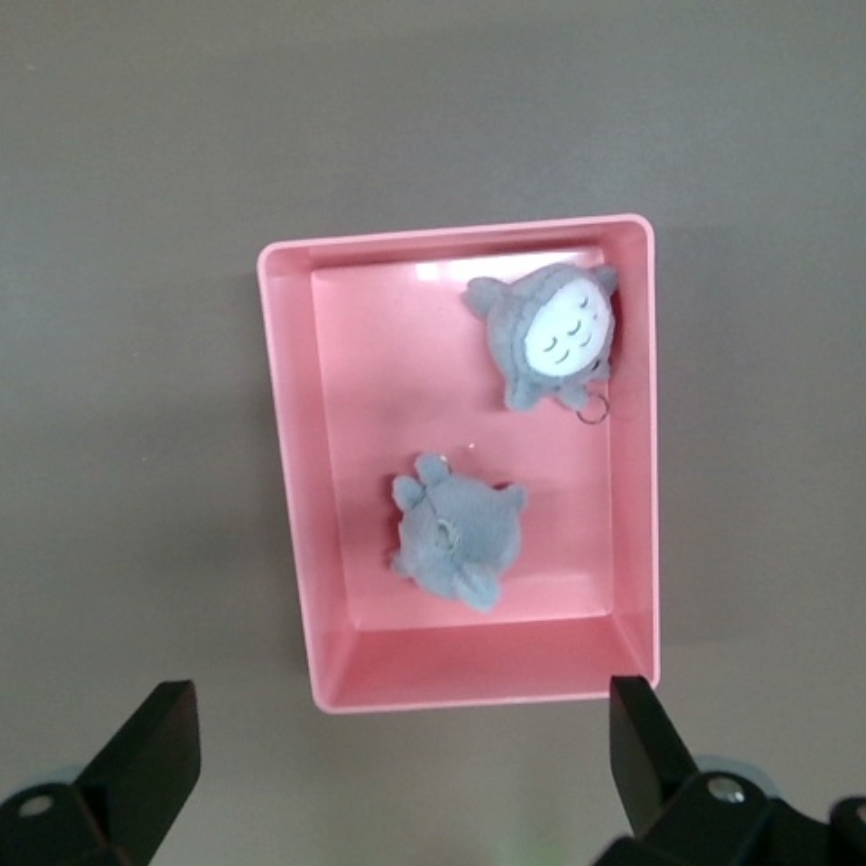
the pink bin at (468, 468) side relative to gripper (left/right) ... Right
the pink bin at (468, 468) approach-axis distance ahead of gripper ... 0.39 m
